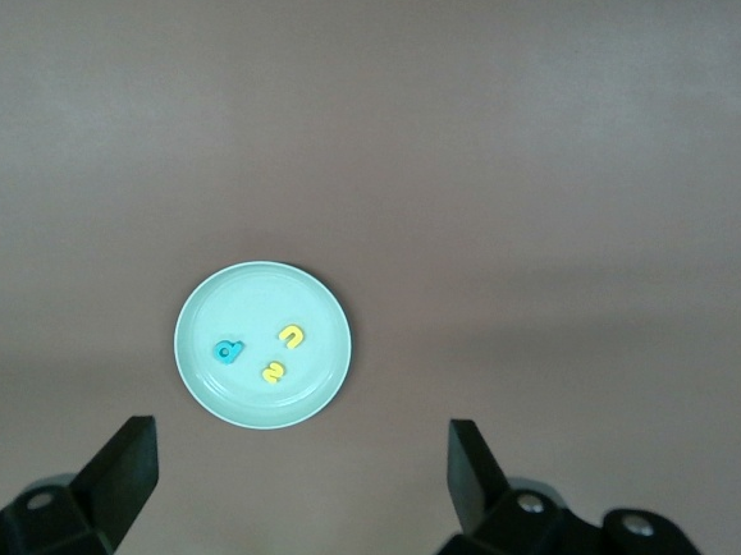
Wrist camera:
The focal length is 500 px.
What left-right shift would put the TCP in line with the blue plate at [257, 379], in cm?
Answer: 8.2 cm to the left
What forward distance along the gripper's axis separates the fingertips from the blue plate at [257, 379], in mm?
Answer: About 407 mm
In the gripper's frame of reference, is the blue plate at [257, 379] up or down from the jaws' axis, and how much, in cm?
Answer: 14.0 cm down
